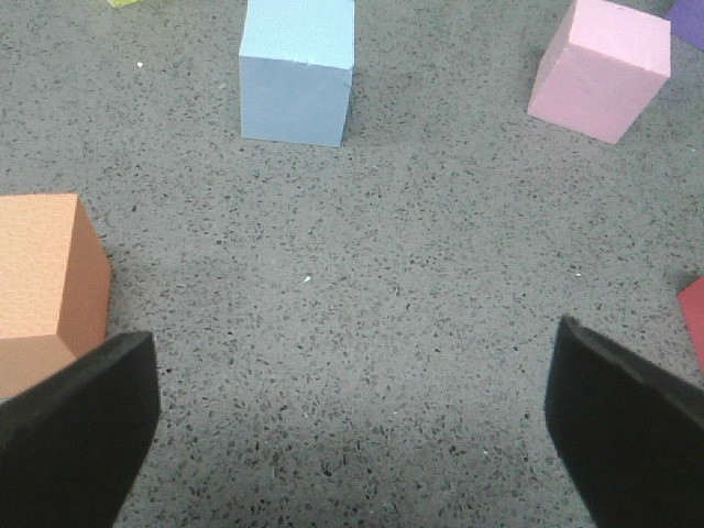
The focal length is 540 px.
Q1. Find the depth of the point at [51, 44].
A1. Close to 341 mm.

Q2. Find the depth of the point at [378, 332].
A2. Close to 266 mm.

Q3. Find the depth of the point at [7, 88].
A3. Close to 317 mm.

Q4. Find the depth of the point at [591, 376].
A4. Close to 86 mm.

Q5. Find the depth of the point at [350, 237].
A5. Close to 294 mm.

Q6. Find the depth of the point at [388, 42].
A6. Close to 392 mm.

